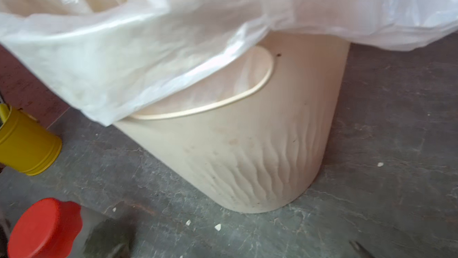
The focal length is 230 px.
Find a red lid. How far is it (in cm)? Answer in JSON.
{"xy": [48, 226], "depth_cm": 24.8}
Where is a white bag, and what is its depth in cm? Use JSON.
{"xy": [117, 46], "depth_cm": 9.2}
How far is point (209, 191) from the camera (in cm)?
26.5
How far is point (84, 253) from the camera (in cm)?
27.8
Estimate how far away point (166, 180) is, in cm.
40.0
